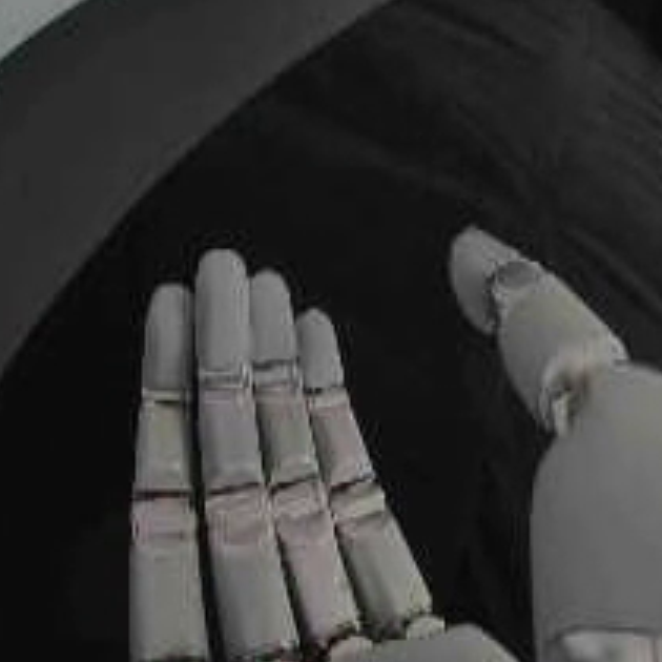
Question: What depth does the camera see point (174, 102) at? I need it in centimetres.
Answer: 28.5

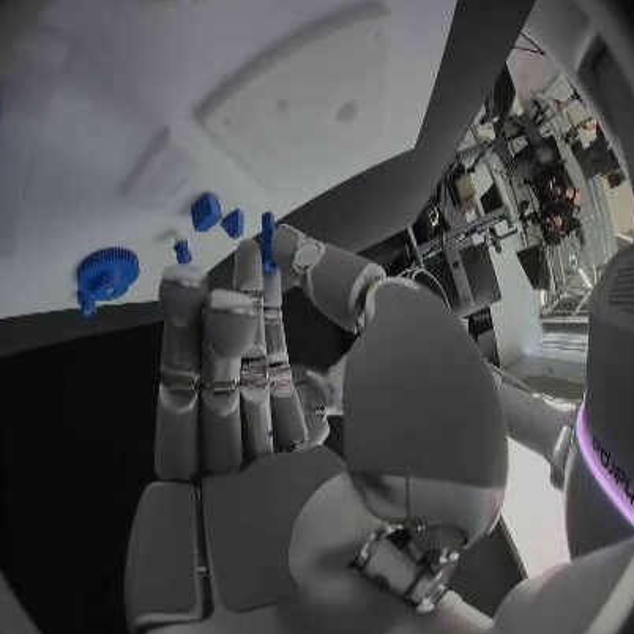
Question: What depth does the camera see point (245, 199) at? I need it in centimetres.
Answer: 18.1

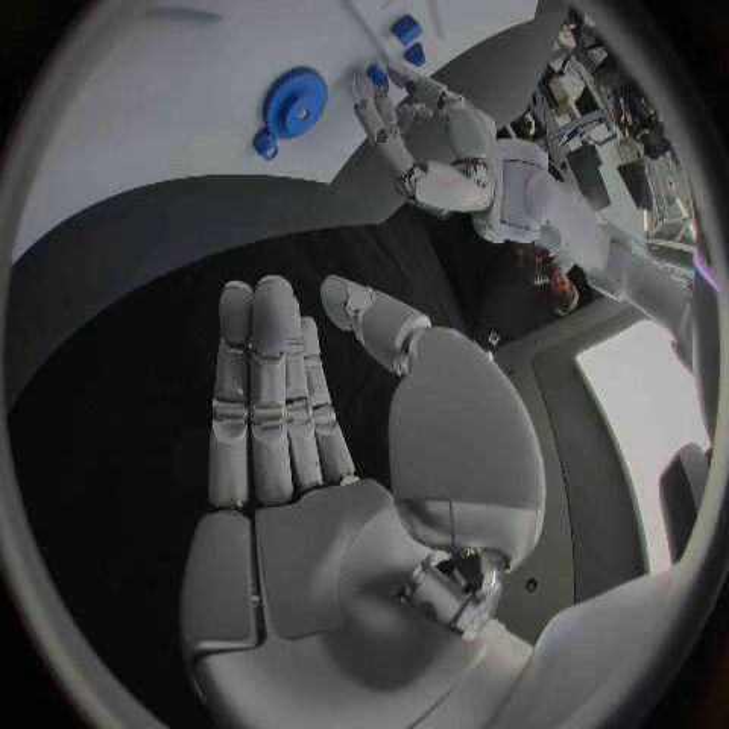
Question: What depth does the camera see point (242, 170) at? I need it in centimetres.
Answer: 15.9

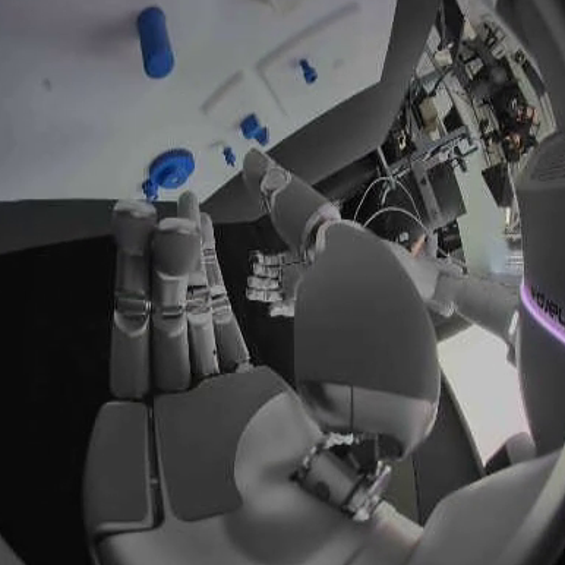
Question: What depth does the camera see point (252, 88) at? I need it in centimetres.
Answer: 16.4

